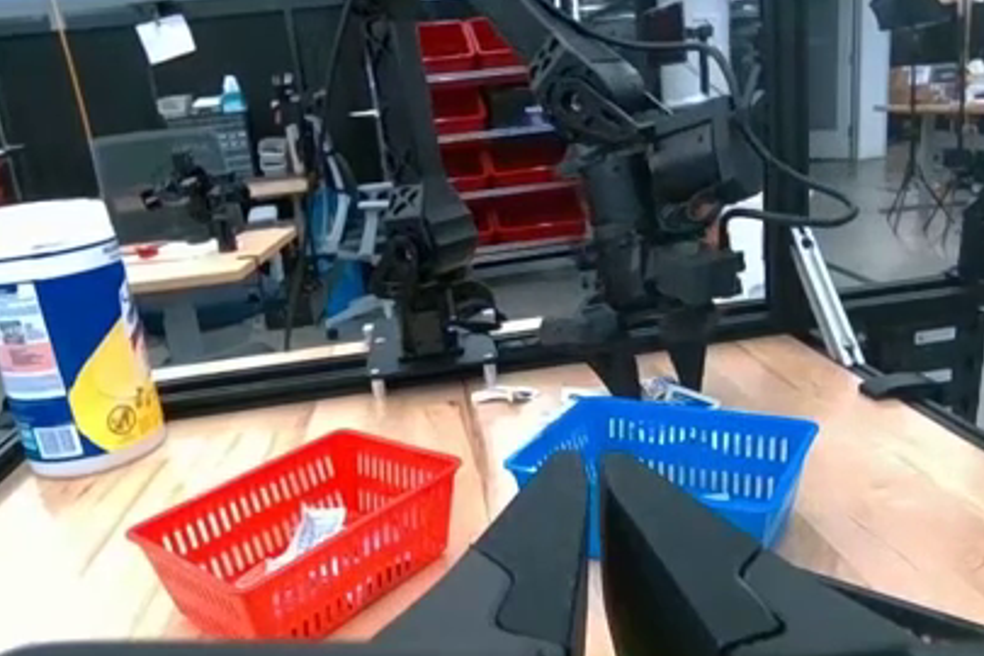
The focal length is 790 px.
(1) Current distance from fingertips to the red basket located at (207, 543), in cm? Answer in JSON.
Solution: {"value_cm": 39.7}
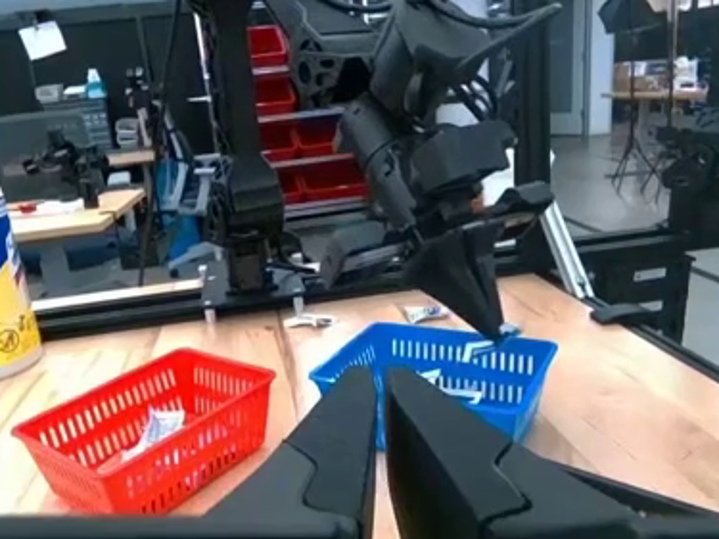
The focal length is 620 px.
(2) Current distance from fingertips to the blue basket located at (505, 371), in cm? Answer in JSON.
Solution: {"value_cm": 38.6}
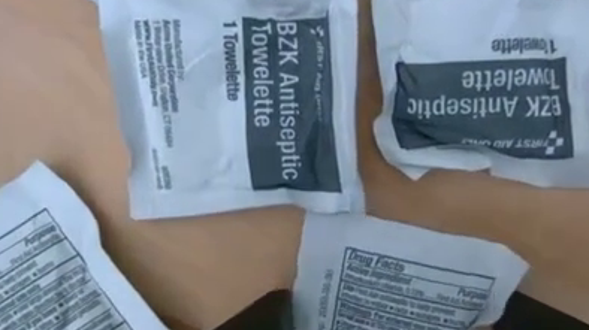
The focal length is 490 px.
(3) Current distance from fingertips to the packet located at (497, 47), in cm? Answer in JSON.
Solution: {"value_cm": 6.0}
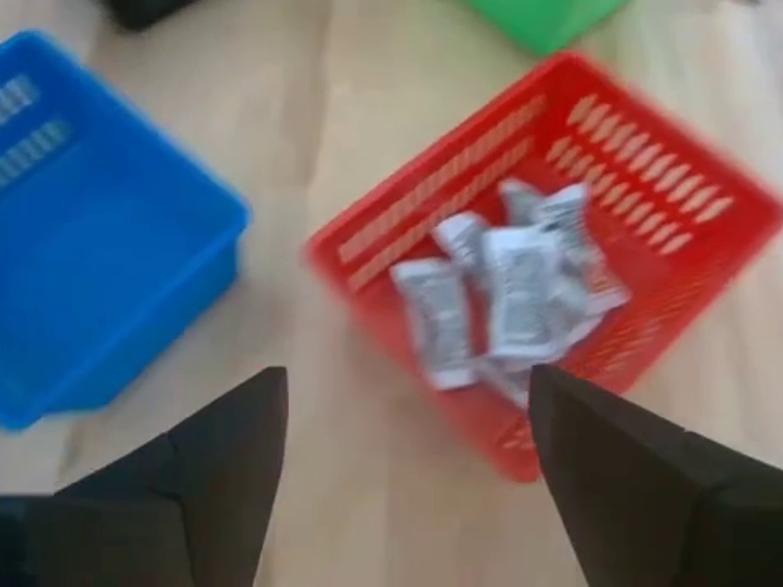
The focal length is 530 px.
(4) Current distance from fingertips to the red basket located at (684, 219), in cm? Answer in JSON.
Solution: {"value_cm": 18.7}
